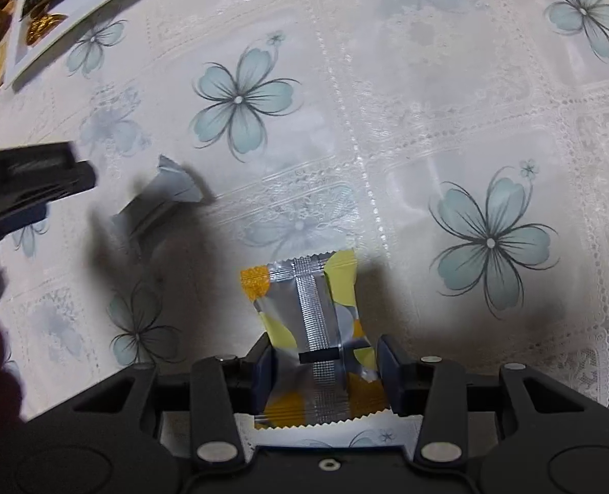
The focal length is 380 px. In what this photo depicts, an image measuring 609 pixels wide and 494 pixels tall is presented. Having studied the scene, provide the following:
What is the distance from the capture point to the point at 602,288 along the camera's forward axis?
170mm

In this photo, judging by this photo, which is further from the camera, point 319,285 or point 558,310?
point 558,310

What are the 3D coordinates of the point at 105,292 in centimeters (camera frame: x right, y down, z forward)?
(-16.0, 3.6, 27.4)

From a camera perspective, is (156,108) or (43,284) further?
(43,284)

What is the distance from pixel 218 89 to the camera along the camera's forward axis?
24.4 centimetres

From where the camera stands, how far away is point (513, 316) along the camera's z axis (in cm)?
19.6

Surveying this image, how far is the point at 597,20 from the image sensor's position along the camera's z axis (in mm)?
167

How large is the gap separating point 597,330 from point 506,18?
202 millimetres

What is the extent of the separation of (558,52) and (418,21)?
0.308ft

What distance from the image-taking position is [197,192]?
24.4cm

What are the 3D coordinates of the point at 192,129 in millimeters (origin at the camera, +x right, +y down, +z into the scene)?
(-78, -81, 249)

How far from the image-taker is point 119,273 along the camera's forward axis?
0.27 meters

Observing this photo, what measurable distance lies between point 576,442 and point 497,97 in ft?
0.66

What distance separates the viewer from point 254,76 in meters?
0.24

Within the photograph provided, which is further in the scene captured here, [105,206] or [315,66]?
[105,206]

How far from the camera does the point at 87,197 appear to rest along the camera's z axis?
278mm

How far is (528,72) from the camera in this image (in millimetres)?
186

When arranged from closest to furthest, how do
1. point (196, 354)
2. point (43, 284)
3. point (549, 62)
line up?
point (549, 62), point (196, 354), point (43, 284)

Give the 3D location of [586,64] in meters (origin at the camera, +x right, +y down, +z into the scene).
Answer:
(0.177, -0.119, 0.173)

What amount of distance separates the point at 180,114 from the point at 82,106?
11.7cm

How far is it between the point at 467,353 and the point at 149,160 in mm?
251

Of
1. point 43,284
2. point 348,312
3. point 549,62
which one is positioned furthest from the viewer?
point 43,284

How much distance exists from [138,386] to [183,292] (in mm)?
180
